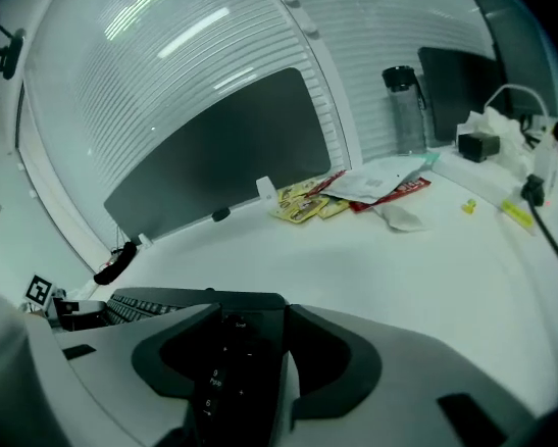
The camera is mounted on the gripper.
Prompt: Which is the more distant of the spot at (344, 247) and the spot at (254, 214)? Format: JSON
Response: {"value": "spot at (254, 214)"}

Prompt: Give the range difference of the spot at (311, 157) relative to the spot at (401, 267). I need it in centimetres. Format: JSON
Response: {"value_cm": 19.3}

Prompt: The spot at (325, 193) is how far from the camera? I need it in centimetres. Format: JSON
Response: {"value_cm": 26.8}

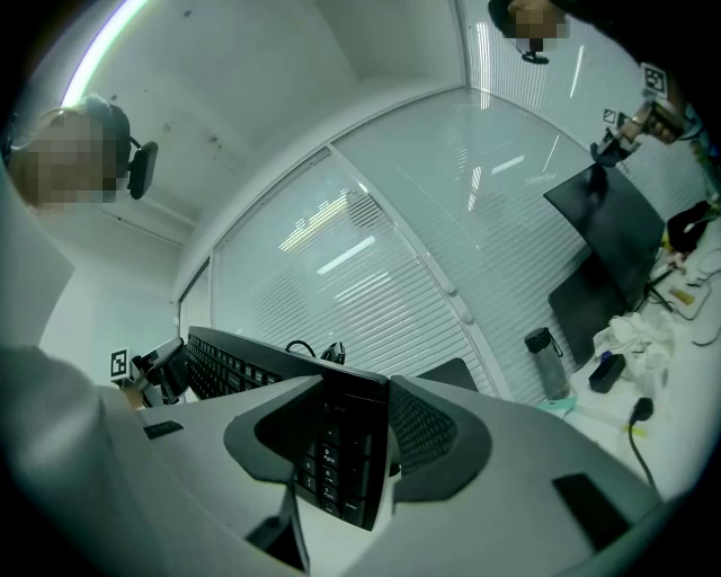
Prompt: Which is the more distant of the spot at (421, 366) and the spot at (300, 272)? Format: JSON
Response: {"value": "spot at (300, 272)"}

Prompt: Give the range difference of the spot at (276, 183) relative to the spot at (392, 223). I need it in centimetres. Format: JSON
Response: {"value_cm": 38.1}

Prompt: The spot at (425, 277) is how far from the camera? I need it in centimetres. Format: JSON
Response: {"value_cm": 50.9}

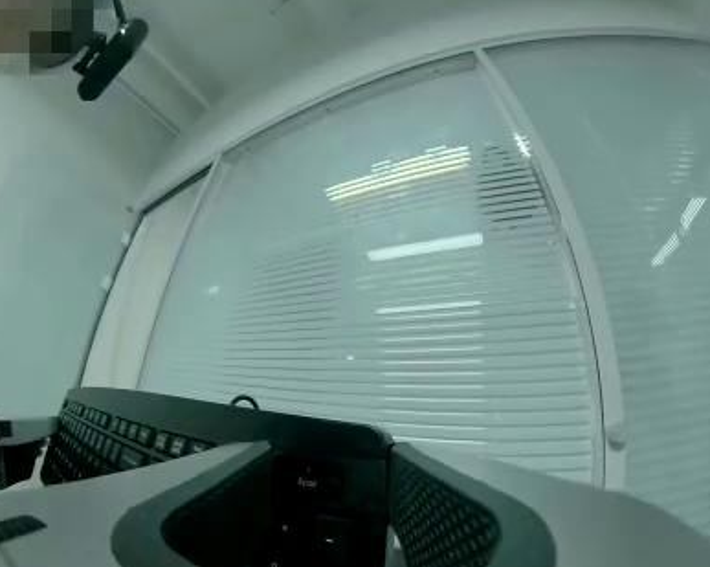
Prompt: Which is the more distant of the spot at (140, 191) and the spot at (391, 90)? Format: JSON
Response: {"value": "spot at (140, 191)"}

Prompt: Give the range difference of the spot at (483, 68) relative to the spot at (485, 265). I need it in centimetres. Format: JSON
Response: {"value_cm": 27.1}

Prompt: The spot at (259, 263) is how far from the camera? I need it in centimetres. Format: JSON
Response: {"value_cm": 80.7}

